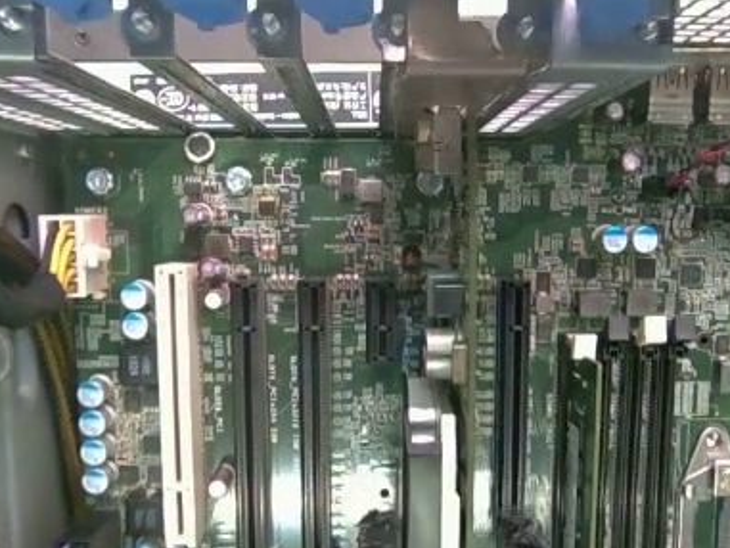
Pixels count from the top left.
the green motherboard @ column 606, row 326 distance to camera: 218 mm
the surface at column 596, row 481 camera depth: 235 mm
depth to the surface at column 104, row 117: 197 mm
less depth (the surface at column 715, row 10 vs the surface at column 451, row 62): The surface at column 451, row 62
